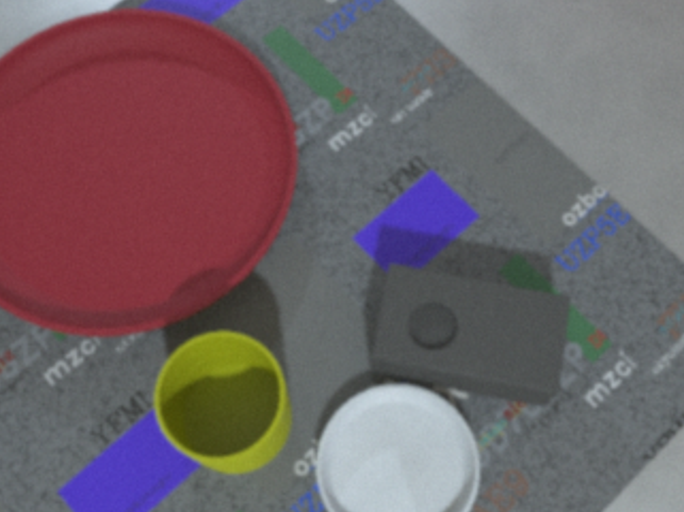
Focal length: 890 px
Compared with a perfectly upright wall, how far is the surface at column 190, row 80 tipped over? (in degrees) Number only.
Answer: 90
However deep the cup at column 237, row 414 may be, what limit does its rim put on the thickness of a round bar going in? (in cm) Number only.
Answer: 5
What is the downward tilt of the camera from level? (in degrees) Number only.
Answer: 71
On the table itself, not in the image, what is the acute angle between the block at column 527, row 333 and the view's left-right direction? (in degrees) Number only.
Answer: 12
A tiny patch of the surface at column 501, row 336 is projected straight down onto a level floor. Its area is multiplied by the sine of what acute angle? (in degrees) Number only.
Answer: 90
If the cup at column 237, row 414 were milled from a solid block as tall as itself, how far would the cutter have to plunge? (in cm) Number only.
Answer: 5
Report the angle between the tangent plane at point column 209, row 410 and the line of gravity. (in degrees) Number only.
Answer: 90
